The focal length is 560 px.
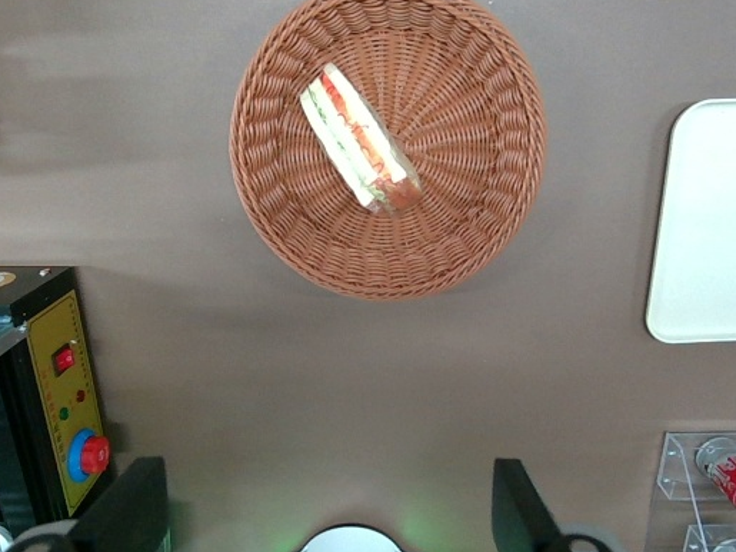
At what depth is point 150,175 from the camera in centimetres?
58.3

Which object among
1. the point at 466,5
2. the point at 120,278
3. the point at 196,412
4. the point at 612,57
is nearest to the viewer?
the point at 466,5

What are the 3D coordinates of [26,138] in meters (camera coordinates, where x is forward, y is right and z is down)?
(0.572, -0.350, -0.141)

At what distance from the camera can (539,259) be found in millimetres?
605

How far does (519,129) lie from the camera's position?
52.1 cm

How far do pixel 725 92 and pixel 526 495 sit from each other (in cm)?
57.9

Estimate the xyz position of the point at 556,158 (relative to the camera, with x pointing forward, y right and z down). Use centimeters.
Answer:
(56.9, 19.4, -12.1)

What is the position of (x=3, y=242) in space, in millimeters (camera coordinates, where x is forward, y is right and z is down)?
(609, -398, -37)

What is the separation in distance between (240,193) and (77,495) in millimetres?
384

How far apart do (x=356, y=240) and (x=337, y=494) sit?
343 millimetres

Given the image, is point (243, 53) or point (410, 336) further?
point (410, 336)

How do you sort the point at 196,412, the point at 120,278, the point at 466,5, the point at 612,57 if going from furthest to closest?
1. the point at 196,412
2. the point at 120,278
3. the point at 612,57
4. the point at 466,5

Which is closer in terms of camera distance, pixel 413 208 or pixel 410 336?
pixel 413 208

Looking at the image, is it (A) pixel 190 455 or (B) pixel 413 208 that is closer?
(B) pixel 413 208

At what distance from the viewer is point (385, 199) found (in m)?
0.461

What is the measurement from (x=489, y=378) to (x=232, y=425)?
31.8 centimetres

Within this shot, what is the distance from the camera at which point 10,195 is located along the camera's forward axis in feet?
1.941

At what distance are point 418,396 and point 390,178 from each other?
30.9 cm

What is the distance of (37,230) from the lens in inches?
23.77

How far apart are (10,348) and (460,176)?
0.453 m

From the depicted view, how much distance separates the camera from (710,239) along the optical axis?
1.945 ft

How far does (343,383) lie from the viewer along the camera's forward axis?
659mm

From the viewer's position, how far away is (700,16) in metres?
0.525
